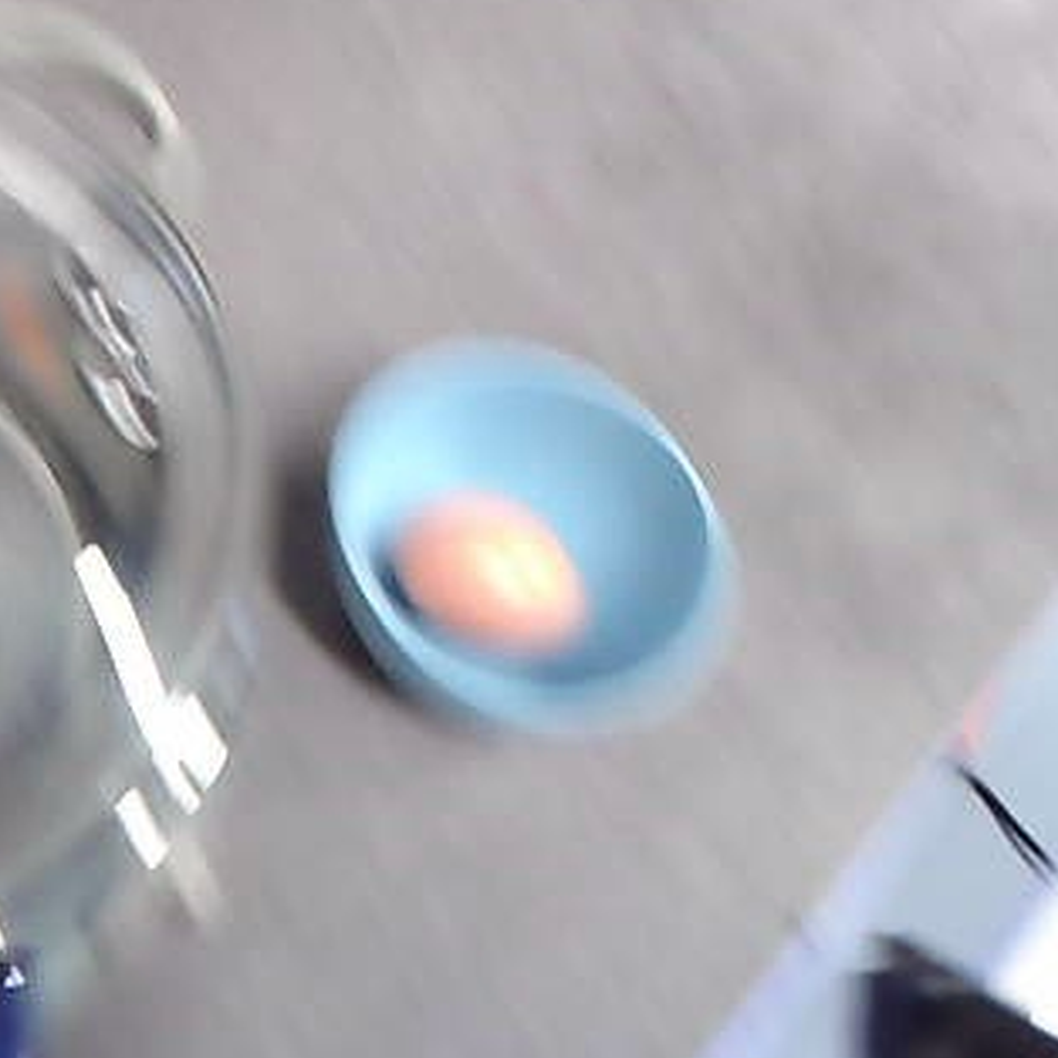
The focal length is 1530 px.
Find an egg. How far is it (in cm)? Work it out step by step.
Position in the image: (485, 569)
Endpoints: (423, 509), (561, 648)
Apparent size = sqrt((561 - 423)^2 + (648 - 509)^2) = 196 px
Physical size: about 5.9 cm
Distance = focal length * physical size / apparent size = 1530 * 5.9 / 196 = 46.1 cm
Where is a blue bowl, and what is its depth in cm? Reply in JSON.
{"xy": [501, 417], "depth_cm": 47.1}
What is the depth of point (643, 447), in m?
0.472
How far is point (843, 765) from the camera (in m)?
0.506
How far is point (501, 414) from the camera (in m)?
0.470
